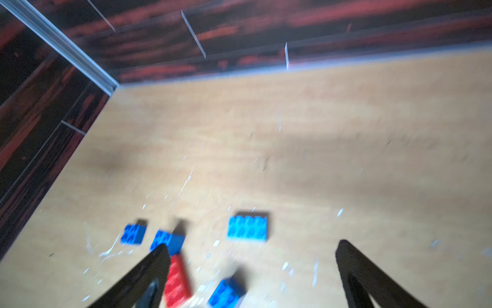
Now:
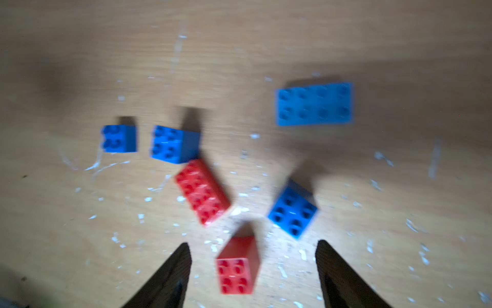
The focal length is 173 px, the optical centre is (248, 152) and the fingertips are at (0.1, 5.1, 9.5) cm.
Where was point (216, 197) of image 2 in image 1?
[182, 286]
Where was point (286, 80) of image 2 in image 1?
[237, 210]
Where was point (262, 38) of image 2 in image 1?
[229, 185]
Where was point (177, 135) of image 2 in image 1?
[168, 237]
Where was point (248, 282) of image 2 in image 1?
out of view
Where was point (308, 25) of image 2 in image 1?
[252, 183]
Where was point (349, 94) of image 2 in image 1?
[265, 225]
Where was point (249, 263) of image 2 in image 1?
out of view
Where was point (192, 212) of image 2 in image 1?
[163, 298]
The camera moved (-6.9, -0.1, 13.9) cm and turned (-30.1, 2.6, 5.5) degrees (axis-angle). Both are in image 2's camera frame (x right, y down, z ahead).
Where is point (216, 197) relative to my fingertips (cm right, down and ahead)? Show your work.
Match in image 1: (182, 286)
Lens distortion: small, but non-square pixels can throw off triangulation
Estimated depth: about 17.9 cm
Right of the camera: about -3.3 cm
Down from the camera: about 4.3 cm
From the fingertips = (right, down, depth) - fingertips = (-3.3, 4.3, 17.9) - (0.1, 5.1, 9.5) = (-3.4, -0.8, 8.4) cm
Between the fingers? no
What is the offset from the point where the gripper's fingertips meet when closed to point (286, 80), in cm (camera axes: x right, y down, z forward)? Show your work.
Match in image 1: (237, 210)
Lens distortion: small
Without the rotation = (237, 210) rotated by (30.1, -2.6, -5.5) degrees = (231, 118)
Disparity in x = 231 - 286 = -55 px
Pixels from centre = 231 - 248 = -17 px
Depth = (focal length * move right - pixels from centre * move ahead) / disparity = (173 * (-6.9) - (-17) * 13.9) / (-55) = (-1193.7 - (-236.3)) / (-55) = -957.4 / (-55) = 17.4 cm
Right of the camera: about 3.7 cm
Down from the camera: about -6.7 cm
From the fingertips = (right, down, depth) - fingertips = (3.7, -6.7, 17.4) - (0.1, 5.1, 9.5) = (3.6, -11.8, 7.9) cm
Between the fingers? no
